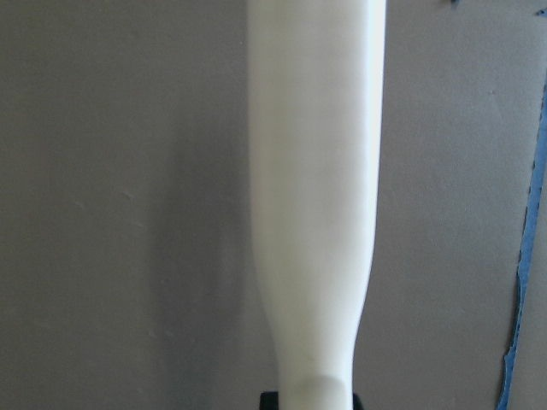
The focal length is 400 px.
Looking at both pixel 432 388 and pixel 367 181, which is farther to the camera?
pixel 432 388

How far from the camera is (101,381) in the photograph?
10.48 inches

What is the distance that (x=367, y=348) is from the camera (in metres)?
0.287

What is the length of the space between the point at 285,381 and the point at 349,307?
0.030m

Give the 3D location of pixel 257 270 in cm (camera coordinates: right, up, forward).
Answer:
(-0.5, -2.1, 12.7)

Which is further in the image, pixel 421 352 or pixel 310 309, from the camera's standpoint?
pixel 421 352

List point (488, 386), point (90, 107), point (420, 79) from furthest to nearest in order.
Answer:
point (488, 386), point (420, 79), point (90, 107)

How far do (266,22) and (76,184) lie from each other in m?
0.190

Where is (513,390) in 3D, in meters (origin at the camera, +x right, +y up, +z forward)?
(0.185, -0.145, 0.304)

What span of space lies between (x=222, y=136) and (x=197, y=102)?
2.7cm

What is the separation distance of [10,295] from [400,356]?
0.891 ft

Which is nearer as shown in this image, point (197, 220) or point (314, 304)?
point (314, 304)

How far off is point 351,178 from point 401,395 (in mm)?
240

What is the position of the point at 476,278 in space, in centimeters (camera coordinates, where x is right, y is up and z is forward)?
(15.1, -5.6, 29.5)

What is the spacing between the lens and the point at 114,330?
0.870ft

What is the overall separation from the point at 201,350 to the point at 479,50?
0.290m

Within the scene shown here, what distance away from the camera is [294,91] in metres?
0.117

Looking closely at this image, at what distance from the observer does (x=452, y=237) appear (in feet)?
0.952

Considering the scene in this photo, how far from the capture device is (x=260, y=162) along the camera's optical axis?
0.123 m

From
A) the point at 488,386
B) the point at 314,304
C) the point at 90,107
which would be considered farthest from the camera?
the point at 488,386

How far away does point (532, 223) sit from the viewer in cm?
29.8

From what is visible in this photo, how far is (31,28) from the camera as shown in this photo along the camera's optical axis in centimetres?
24.7

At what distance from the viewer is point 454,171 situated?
0.287 metres
